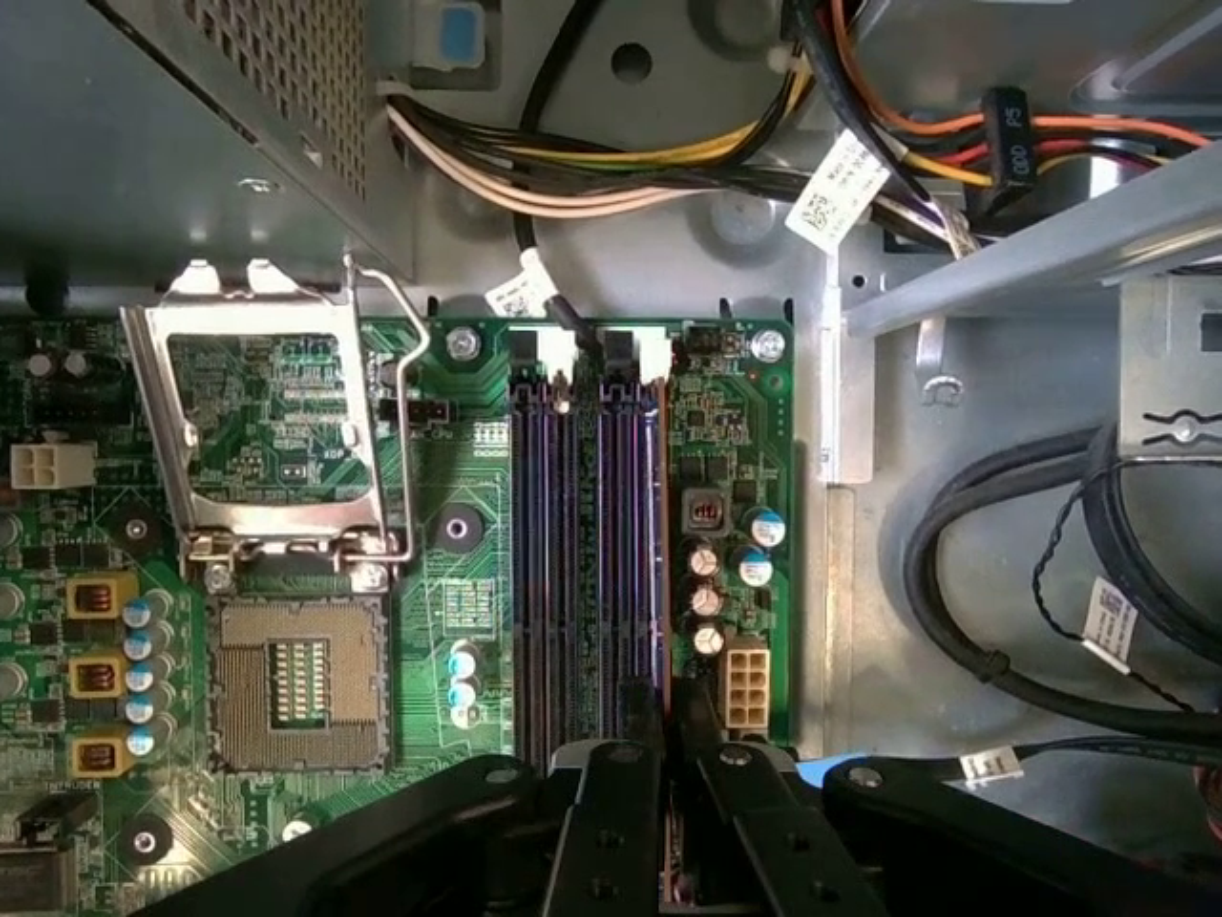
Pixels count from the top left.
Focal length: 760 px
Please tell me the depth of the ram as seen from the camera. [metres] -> 0.171 m
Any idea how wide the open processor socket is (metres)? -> 0.041 m
